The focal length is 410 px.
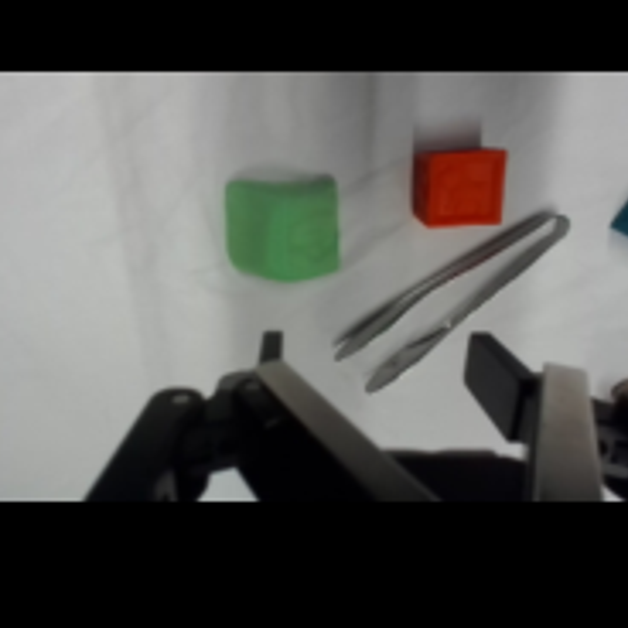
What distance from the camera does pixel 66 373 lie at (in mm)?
428

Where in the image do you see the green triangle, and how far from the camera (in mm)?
[281, 226], 327 mm

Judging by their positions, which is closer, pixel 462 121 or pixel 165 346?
pixel 462 121

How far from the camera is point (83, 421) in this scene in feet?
1.477

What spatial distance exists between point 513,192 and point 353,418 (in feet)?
0.874

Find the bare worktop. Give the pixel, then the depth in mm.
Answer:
[66, 247], 375 mm

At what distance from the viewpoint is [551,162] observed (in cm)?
35.0

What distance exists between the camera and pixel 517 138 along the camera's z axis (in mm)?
343

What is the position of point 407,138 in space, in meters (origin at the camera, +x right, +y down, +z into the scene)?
(0.078, -0.148, 0.342)

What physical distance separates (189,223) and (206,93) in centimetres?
11.0

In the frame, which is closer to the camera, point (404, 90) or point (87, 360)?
point (404, 90)

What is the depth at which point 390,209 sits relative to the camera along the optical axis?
364mm

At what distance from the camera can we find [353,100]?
33.1 centimetres

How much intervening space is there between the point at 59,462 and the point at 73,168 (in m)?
0.333

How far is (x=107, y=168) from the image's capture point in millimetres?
348

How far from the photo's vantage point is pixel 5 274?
0.385 m

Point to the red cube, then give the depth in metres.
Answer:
(459, 186), 0.311 metres

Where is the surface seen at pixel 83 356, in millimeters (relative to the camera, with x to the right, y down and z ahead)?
(-239, 44, 420)

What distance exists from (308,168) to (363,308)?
0.140 meters

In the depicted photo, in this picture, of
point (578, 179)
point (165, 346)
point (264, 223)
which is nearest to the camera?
point (264, 223)
